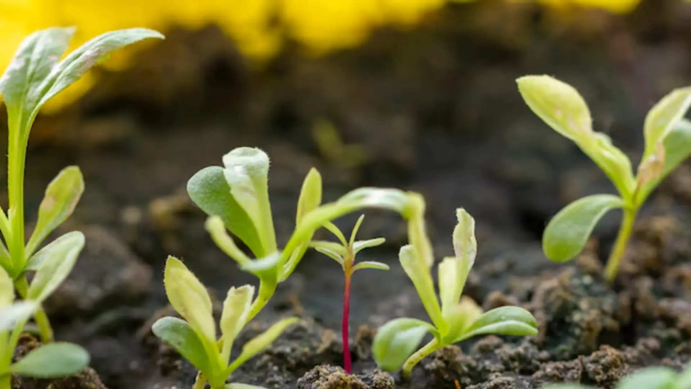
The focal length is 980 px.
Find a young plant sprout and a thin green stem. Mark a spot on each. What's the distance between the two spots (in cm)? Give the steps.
Young plant sprout: at (256, 218), depth ≈ 15.1 cm
Thin green stem: at (620, 244), depth ≈ 19.1 cm
Difference across the image ≈ 6.8 cm
Depth difference = 19.1 - 15.1 = 4.0 cm
Total distance = √(difference across the image² + depth difference²) = √(6.8² + 4.0²) = 7.9 cm
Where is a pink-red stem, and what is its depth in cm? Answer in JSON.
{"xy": [345, 325], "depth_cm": 16.4}
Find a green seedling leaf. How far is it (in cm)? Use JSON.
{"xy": [86, 60], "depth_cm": 15.9}
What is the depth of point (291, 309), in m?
0.196
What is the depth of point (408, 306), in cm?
20.0
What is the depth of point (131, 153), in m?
0.255
